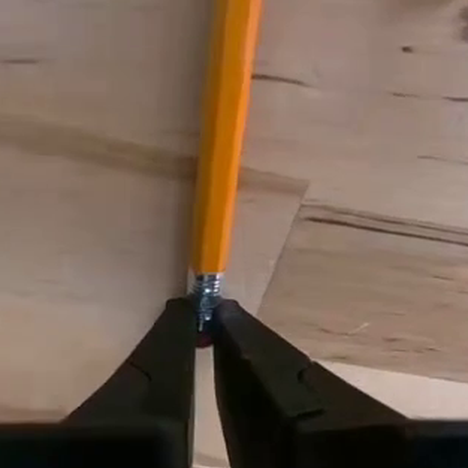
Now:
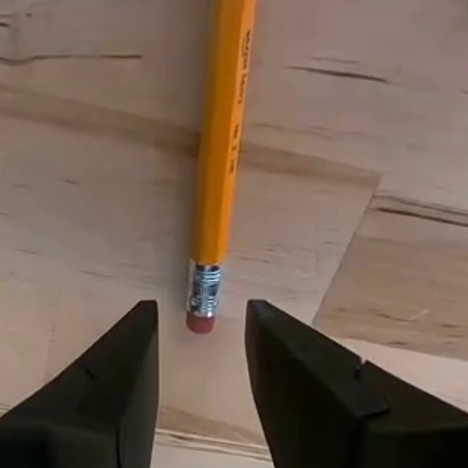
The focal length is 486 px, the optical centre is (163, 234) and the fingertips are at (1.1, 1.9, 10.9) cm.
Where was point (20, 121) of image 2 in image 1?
out of view
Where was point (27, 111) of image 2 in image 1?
out of view
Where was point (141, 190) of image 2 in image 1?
[57, 203]
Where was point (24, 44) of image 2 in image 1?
out of view
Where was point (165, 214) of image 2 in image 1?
[84, 226]
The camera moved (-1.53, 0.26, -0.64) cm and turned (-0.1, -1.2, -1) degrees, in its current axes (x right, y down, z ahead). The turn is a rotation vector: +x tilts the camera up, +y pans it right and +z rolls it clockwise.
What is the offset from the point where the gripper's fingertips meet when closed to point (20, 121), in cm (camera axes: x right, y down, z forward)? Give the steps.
Same point in image 1: out of view, so can't triangulate
Estimated depth ≈ 9.7 cm
Right of the camera = (x - centre x) × depth / focal length = (20 - 163) × 9.7 / 486 = -2.9 cm
Down from the camera = (y - centre y) × depth / focal length = (121 - 234) × 9.7 / 486 = -2.3 cm
From the fingertips = (right, down, depth) - fingertips = (-2.9, -2.3, 9.7) - (1.1, 1.9, 10.9) = (-4.0, -4.2, -1.2) cm
If I closed now, would that point be between the fingertips? no
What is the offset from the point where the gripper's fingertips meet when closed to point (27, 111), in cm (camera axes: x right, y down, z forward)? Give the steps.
Same point in image 1: out of view, so can't triangulate
Estimated depth ≈ 9.6 cm
Right of the camera = (x - centre x) × depth / focal length = (27 - 163) × 9.6 / 486 = -2.7 cm
Down from the camera = (y - centre y) × depth / focal length = (111 - 234) × 9.6 / 486 = -2.4 cm
From the fingertips = (right, down, depth) - fingertips = (-2.7, -2.4, 9.6) - (1.1, 1.9, 10.9) = (-3.8, -4.3, -1.3) cm
If I closed now, would that point be between the fingertips? no
